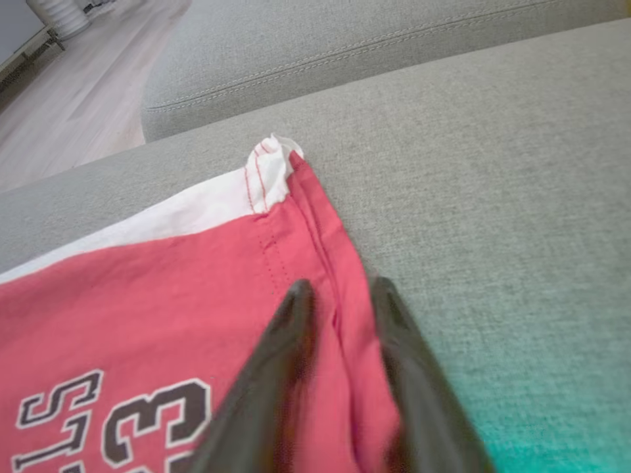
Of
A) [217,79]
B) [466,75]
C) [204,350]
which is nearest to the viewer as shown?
[204,350]

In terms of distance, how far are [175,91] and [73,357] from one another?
13.94 inches

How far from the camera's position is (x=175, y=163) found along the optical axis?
0.21 metres

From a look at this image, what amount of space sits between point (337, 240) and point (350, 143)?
6.2 cm

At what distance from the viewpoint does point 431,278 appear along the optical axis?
99 mm

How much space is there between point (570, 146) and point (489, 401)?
3.98 inches

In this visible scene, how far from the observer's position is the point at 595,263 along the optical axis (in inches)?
3.41

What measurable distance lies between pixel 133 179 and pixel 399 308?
0.19m

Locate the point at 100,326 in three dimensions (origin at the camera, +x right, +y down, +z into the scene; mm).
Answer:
(-77, 32, 117)

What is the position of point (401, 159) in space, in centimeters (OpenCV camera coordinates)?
(3.7, -3.3, 13.9)

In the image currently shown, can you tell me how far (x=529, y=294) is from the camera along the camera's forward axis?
0.09 metres

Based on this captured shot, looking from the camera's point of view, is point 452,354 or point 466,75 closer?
point 452,354

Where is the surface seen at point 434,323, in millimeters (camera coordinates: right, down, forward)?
(34, 25, 90)

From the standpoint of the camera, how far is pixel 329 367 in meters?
0.09

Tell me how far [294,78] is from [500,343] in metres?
0.34

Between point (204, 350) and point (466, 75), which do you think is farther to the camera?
point (466, 75)

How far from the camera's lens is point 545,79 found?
0.15 m

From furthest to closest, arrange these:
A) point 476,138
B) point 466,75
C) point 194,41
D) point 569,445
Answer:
point 194,41 > point 466,75 > point 476,138 > point 569,445

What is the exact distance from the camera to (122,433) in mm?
90

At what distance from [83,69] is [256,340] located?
7.918 ft

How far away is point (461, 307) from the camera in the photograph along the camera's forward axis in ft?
0.30

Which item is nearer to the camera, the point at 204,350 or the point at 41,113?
the point at 204,350

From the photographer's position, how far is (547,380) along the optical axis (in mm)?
73
